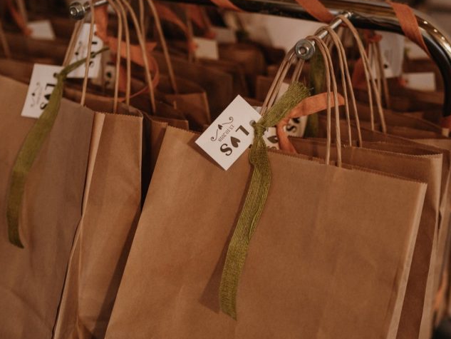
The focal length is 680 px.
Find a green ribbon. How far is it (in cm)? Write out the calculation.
Position in the image: (254, 198)
Edges: (221, 310), (292, 84)
Size in pixels = sqrt((292 - 221)^2 + (310 - 84)^2) = 237 px
True size: about 18.5 cm
Distance = focal length * true size / size in pixels = 680 * 18.5 / 237 = 53.1 cm
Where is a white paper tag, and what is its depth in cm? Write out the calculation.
Position in the image: (230, 133)
Edges: (212, 159), (249, 104)
Size in pixels = sqrt((249 - 212)^2 + (159 - 104)^2) = 66 px
True size: about 5.3 cm
Distance = focal length * true size / size in pixels = 680 * 5.3 / 66 = 54.6 cm
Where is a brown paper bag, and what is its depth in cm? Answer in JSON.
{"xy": [93, 262], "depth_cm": 59.6}
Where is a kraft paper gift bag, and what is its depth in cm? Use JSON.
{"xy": [279, 293], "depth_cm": 52.9}
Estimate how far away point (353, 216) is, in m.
0.506
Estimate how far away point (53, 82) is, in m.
0.649
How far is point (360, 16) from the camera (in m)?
0.582
